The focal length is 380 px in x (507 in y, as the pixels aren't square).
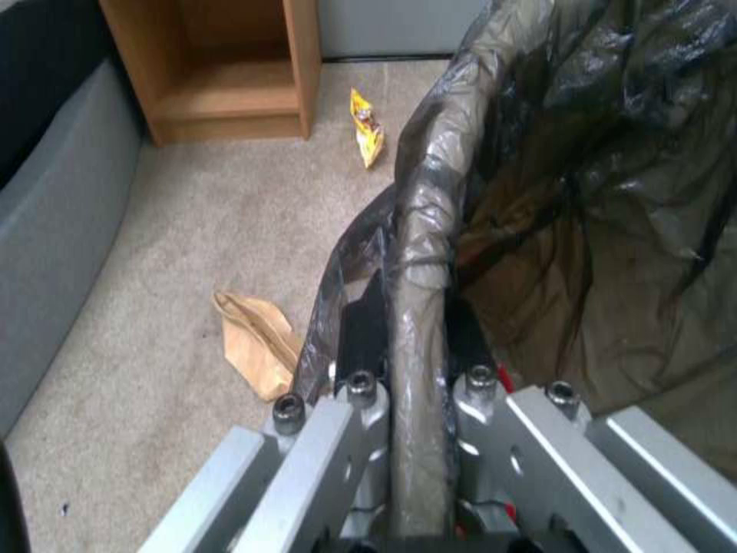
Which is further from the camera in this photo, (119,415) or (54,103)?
(54,103)

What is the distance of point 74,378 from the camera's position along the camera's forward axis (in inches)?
23.96

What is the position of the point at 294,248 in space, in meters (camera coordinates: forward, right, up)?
(0.739, -0.146, 0.047)

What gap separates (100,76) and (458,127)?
0.898m

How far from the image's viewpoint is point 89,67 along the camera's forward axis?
2.414 feet

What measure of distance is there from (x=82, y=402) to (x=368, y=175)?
610 mm

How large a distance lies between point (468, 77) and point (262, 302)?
58.3 cm

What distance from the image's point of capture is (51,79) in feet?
2.150

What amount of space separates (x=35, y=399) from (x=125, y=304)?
0.538 feet

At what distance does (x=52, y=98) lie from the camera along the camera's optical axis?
2.154ft

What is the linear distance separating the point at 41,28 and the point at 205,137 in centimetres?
33.8

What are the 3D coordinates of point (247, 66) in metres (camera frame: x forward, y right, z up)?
(0.994, -0.321, 0.425)

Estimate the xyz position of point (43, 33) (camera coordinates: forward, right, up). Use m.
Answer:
(0.637, -0.556, 0.317)

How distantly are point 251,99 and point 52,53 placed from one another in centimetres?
37.7

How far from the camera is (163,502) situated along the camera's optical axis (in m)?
0.511

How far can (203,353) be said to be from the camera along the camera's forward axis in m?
0.625

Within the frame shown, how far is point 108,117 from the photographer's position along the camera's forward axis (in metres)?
0.773

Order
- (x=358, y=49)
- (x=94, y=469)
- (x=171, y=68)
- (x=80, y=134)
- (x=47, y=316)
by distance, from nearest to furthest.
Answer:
(x=94, y=469)
(x=47, y=316)
(x=80, y=134)
(x=171, y=68)
(x=358, y=49)

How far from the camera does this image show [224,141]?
92.7 cm

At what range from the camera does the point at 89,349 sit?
24.97 inches

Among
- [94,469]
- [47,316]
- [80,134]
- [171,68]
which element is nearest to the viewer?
[94,469]

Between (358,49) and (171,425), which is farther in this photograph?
(358,49)
